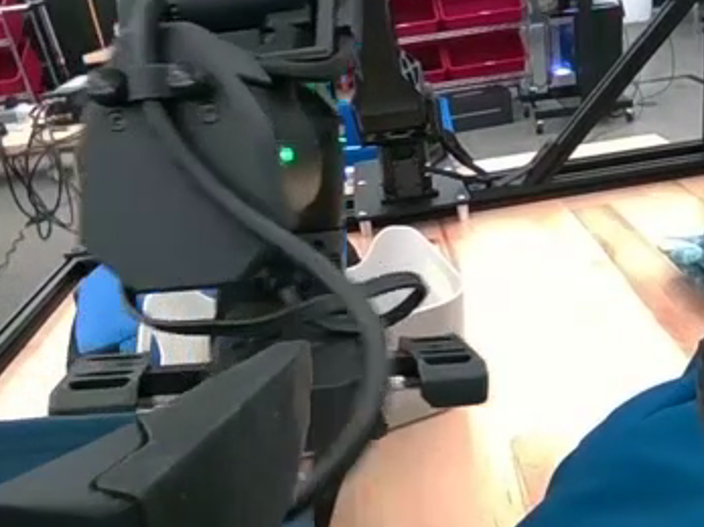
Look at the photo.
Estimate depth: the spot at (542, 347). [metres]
The distance from the camera to the spot at (542, 347) comes out to 0.480 meters.
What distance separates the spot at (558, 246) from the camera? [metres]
The spot at (558, 246) has a depth from the camera of 0.622 meters.
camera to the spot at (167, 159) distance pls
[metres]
The spot at (167, 159) is at a depth of 0.200 meters.
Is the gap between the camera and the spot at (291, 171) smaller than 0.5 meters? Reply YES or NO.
YES
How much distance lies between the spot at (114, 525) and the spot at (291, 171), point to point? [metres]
Going straight from the spot at (114, 525) to the spot at (291, 171) covers 0.175 meters.
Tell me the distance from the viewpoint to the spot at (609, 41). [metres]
Measured from the camera, the spot at (609, 41) is 3.535 meters away.
